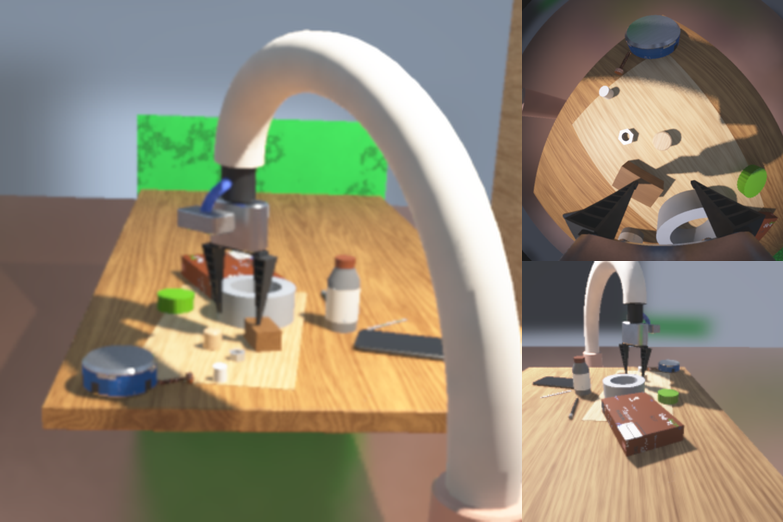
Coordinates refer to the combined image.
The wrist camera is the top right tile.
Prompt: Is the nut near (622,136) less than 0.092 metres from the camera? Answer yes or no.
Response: no

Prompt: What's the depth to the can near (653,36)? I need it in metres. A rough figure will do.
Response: Looks like 0.12 metres.

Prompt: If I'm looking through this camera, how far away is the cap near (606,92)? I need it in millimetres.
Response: 148 millimetres or so.

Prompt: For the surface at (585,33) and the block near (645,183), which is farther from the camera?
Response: That's the surface at (585,33).

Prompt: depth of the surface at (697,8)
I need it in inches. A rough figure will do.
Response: Estimated at 30 inches.

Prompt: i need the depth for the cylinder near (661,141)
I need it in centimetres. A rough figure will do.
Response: 13 centimetres, roughly.

